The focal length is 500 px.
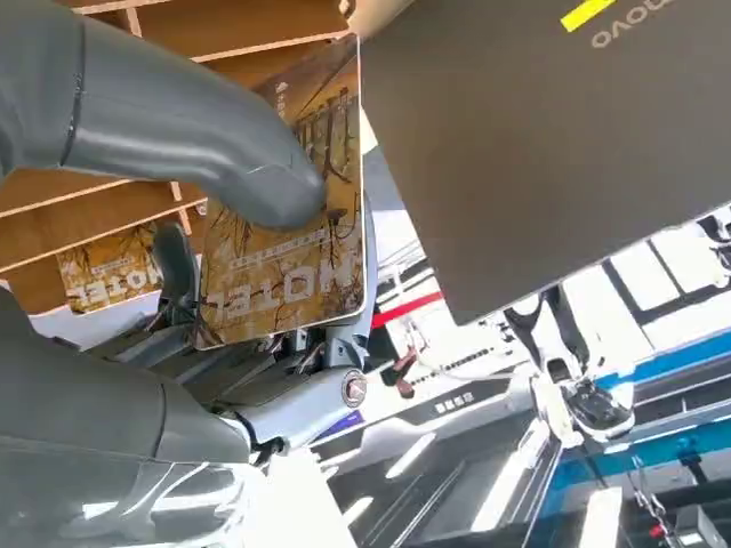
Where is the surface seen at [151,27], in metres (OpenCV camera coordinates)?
(-0.089, -0.103, 0.198)

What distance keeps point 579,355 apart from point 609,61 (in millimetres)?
1851

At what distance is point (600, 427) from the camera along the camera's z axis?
2.063 m

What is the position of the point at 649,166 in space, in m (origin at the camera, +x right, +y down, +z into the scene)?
(0.158, -0.061, 0.291)

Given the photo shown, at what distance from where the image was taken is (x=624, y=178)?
11.73 inches

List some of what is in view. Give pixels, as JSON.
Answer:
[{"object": "yellow-brown printed card", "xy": [292, 246]}]

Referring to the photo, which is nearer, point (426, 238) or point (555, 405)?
point (426, 238)

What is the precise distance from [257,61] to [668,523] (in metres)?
2.403

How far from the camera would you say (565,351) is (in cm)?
195.5

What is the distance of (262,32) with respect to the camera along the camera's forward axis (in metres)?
0.208

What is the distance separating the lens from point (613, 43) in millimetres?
313

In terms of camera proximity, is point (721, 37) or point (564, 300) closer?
point (721, 37)

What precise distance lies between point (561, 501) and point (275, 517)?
7.129 ft

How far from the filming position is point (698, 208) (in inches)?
10.82

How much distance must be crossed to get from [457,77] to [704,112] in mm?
159

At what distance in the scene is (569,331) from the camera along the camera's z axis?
6.551ft

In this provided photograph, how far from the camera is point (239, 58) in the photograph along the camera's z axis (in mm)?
224

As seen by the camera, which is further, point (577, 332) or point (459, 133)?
point (577, 332)
